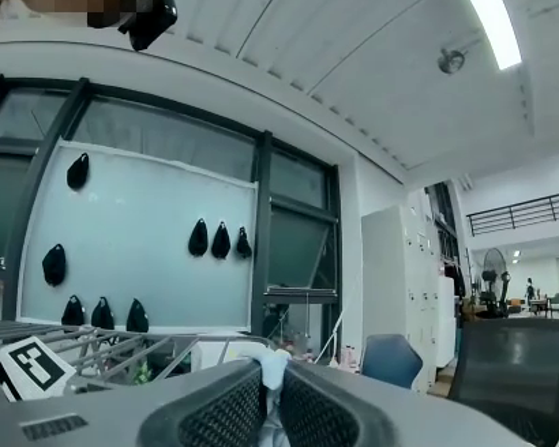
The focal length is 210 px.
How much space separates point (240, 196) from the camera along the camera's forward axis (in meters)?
1.733

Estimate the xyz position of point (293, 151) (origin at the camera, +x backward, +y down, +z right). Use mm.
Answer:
(-2204, -769, 153)

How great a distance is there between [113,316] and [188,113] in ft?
5.561

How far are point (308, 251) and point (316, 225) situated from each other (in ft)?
0.937

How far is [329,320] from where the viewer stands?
1.907 metres

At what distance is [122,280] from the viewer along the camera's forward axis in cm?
108.8

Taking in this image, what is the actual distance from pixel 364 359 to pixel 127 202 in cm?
186.6

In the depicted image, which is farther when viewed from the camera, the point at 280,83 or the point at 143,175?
the point at 280,83

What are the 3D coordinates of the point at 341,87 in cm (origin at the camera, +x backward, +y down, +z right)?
(-176.7, -127.5, 56.9)

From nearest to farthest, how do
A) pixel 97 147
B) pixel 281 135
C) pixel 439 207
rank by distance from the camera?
pixel 97 147
pixel 281 135
pixel 439 207

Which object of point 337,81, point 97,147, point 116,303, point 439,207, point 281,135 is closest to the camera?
point 116,303

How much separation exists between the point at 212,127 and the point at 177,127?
12.27 inches

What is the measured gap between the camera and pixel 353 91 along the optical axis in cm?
179.0

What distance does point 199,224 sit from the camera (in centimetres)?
145.2

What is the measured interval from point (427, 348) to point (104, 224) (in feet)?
9.119

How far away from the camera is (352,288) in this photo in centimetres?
182.4

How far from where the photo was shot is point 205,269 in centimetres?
140.7

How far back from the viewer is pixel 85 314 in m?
0.897

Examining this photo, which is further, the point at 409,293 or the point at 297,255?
the point at 297,255

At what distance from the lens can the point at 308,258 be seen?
200.4 cm

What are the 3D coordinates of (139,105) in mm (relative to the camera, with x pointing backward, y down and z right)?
(-1500, -1061, -1177)

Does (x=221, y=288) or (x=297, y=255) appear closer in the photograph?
(x=221, y=288)

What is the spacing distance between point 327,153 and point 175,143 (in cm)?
153.3
